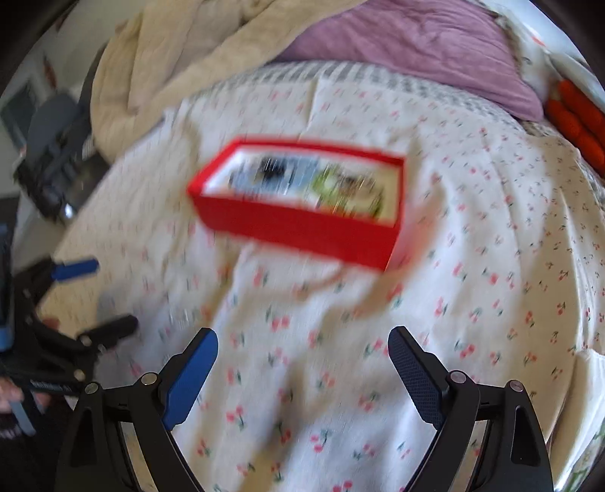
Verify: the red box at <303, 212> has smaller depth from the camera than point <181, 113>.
Yes.
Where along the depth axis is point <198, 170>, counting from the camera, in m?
0.255 meters.
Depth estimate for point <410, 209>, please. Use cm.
21.3 centimeters.
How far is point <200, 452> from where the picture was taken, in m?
0.122 meters.
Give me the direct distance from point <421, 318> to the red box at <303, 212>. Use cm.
11.6 centimeters.
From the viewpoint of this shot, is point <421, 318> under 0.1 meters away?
No.
